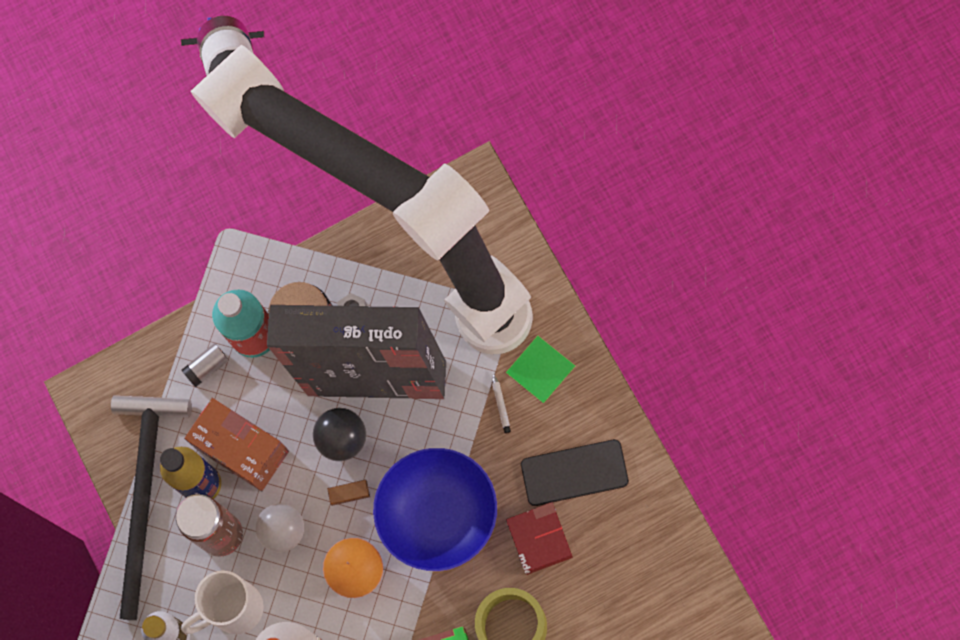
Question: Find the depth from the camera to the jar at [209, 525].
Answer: Approximately 2.95 m.

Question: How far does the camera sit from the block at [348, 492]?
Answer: About 3.08 m.

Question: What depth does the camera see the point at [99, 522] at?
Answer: It's about 4.01 m away.

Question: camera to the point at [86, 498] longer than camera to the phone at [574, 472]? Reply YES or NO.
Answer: YES

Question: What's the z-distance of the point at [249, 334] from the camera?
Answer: That's 3.06 m.

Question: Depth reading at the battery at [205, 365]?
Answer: Close to 3.13 m.

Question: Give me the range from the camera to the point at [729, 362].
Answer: It's roughly 3.96 m from the lens.

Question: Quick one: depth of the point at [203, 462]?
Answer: Its depth is about 3.02 m.

